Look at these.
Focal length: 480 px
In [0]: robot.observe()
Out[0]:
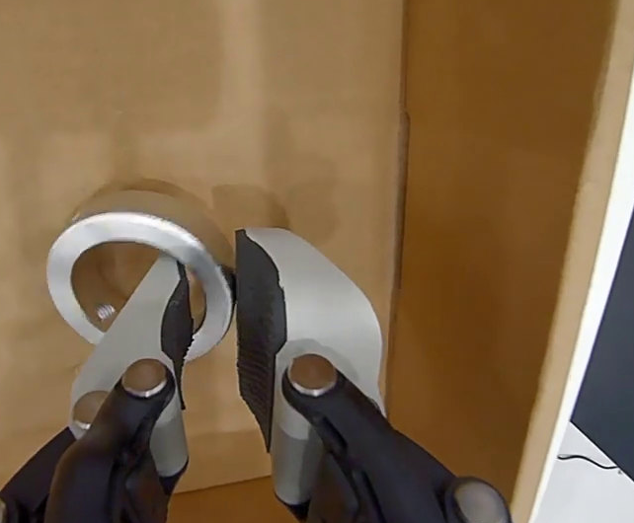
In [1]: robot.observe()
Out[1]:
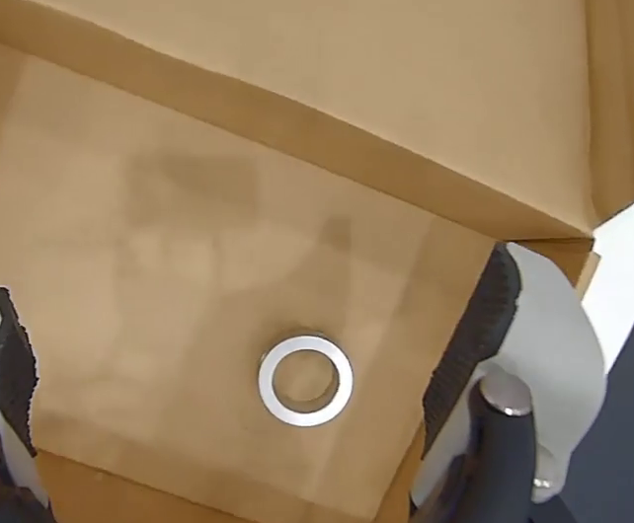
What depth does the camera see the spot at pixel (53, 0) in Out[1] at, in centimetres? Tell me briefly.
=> The spot at pixel (53, 0) in Out[1] sits about 16.3cm away.
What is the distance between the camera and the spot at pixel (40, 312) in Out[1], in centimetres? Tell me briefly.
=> Roughly 23.7cm from the viewpoint.
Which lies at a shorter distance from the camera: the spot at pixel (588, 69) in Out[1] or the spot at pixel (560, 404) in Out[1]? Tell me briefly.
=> The spot at pixel (560, 404) in Out[1], it seems.
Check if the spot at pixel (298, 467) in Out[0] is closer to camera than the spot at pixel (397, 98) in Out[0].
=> Yes.
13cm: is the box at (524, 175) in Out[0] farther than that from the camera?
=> No.
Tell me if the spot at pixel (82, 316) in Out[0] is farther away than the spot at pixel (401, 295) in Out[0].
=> No.
